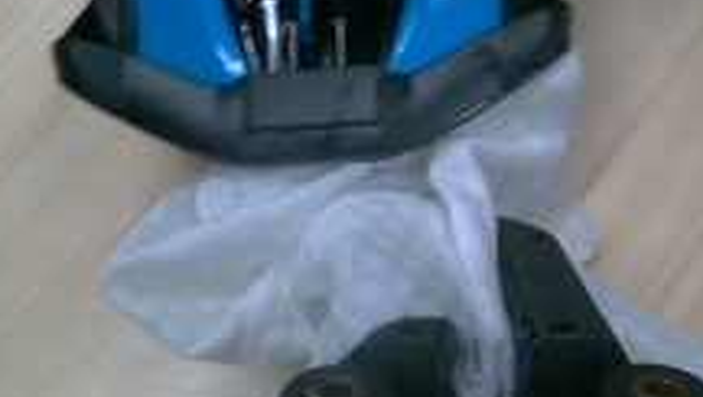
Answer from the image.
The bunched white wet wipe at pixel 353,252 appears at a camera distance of 8.3 cm.
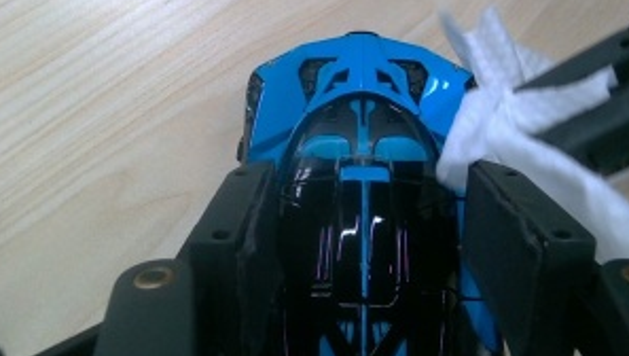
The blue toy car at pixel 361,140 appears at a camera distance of 12.3 cm.
